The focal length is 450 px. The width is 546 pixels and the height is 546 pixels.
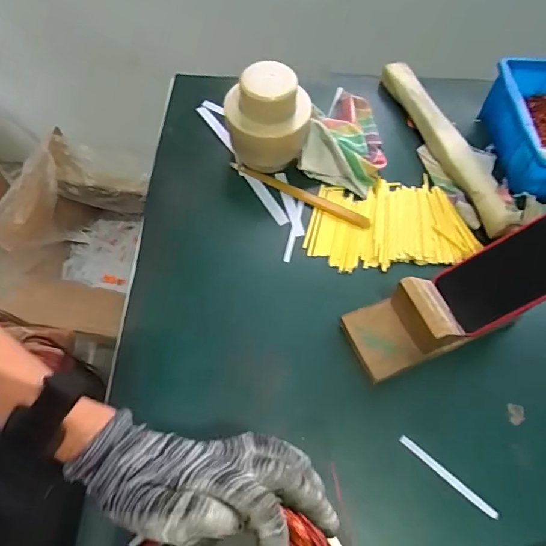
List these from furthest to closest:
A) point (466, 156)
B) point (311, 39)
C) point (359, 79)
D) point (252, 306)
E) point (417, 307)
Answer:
point (311, 39)
point (359, 79)
point (466, 156)
point (252, 306)
point (417, 307)

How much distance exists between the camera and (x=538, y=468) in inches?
18.09

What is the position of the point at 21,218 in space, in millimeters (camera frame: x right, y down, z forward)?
(-533, -115, 952)

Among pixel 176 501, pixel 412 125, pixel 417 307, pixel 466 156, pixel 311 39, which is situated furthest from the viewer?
pixel 311 39

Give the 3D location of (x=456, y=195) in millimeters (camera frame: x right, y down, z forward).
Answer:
(253, -106, 618)

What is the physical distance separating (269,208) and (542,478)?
0.432 meters

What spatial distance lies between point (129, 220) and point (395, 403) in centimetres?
94.8

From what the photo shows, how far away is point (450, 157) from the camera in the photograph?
0.635m

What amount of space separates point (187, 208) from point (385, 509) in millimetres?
417

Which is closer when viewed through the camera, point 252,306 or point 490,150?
point 252,306

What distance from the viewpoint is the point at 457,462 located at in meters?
0.462

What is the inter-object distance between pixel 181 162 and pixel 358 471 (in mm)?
448

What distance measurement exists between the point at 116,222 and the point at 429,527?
105.9 centimetres

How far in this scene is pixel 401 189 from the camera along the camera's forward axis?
0.624 m

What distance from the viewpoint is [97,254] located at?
1.165 meters

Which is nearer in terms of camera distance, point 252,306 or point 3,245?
point 252,306

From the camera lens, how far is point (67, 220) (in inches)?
48.04

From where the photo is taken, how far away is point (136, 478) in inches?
10.72

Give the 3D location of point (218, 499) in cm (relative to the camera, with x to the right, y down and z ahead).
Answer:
(-3.2, 13.4, 26.7)

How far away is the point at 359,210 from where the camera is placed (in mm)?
608

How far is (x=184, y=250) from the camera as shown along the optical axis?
1.855ft

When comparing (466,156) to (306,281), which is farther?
(466,156)

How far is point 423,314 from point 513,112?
1.122ft
